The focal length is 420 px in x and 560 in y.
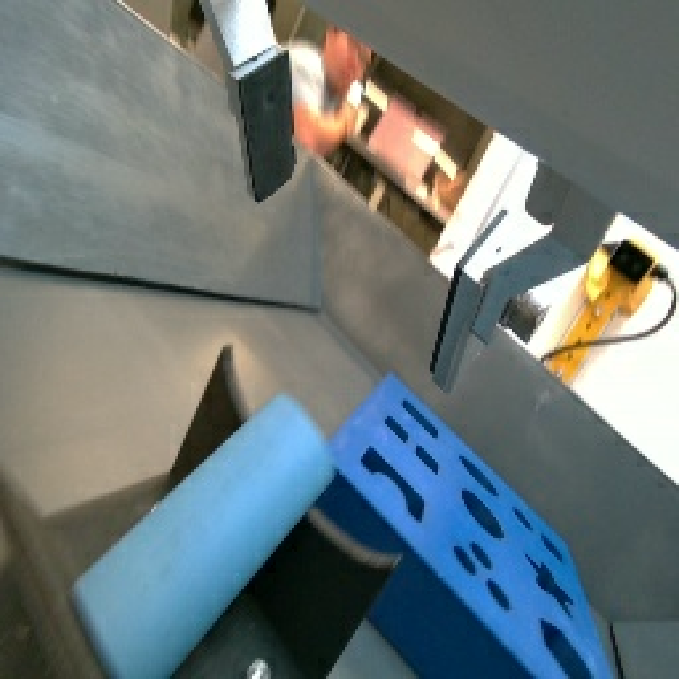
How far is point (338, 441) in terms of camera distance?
0.940ft

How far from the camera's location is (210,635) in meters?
0.187

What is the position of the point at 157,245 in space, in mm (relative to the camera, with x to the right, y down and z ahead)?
(-166, -67, 394)

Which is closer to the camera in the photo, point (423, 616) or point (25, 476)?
point (25, 476)

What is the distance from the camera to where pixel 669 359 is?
2.395 feet

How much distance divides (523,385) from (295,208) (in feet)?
1.247

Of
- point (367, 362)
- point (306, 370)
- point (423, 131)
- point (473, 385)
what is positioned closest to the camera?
point (306, 370)

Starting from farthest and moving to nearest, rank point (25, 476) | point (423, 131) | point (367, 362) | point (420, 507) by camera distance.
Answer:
point (423, 131) → point (367, 362) → point (420, 507) → point (25, 476)

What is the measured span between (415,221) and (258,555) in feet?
7.159

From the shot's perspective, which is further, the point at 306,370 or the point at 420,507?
the point at 306,370

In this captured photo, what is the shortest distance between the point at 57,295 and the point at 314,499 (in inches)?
9.20

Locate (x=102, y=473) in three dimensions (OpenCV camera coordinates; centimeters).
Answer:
(-12.3, 5.4, 21.9)

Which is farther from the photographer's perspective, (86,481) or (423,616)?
(423,616)

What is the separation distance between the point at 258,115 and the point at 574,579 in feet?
1.327

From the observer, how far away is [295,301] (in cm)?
60.6

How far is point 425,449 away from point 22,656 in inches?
11.83

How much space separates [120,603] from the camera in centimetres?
14.0

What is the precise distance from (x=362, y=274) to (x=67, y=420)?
0.483m

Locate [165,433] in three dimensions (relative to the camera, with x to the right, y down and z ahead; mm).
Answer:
(-108, 46, 269)

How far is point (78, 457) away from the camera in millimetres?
217

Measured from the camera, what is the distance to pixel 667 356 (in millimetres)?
731

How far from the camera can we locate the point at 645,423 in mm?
734

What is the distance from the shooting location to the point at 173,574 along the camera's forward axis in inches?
5.85
